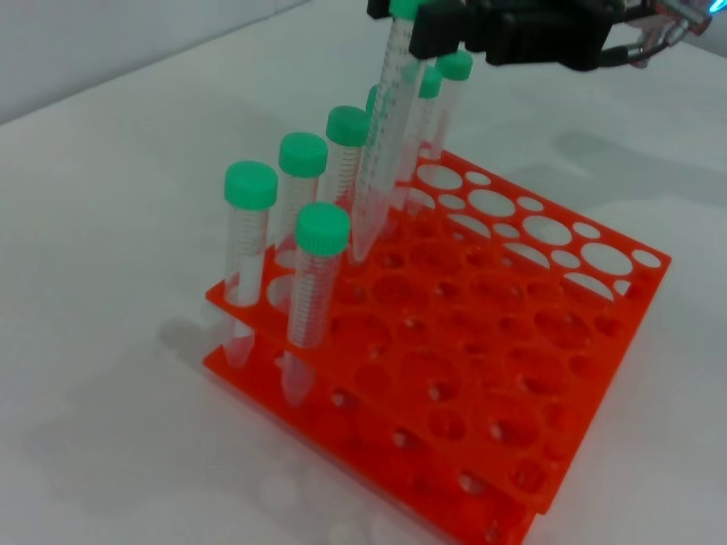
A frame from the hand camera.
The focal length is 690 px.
Q1. Who is nearer to the camera, the spot at pixel (237,136) or the spot at pixel (135,295)?
A1. The spot at pixel (135,295).

Q2. How far apart, point to point, are the spot at pixel (195,203) and the spot at pixel (237,136)?
A2. 9.1 centimeters.

Q3. Need depth of the spot at pixel (195,203) from the camera.
A3. 43.7 centimeters.

Q4. How far does the camera sit from the spot at pixel (132,412)?
A4. 31.2 centimeters.

Q5. What's the range from the camera to the spot at pixel (507,355)?
A5. 32.0 centimeters.

